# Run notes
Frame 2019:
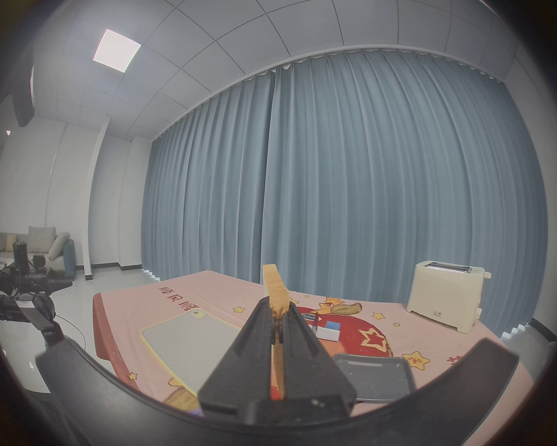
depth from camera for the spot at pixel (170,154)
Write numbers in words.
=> Eighty inches.
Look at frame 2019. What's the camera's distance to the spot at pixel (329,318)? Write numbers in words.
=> Fifteen inches.
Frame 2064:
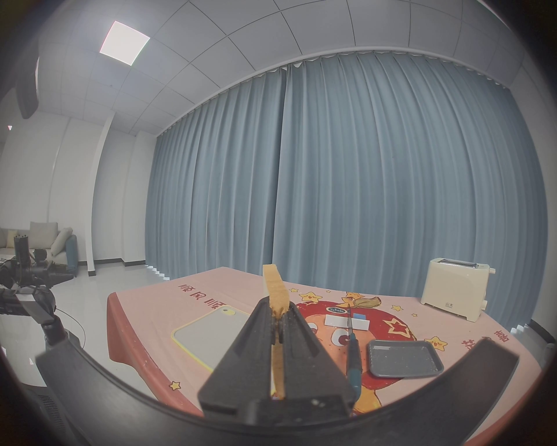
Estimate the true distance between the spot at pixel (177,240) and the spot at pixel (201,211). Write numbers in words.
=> Twenty-seven inches.
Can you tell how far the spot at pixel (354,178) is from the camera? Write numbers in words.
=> Thirty-nine inches.
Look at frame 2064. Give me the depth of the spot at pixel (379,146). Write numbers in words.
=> Thirty-six inches.
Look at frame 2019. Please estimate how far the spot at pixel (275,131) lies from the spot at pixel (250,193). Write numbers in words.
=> Twenty-three inches.
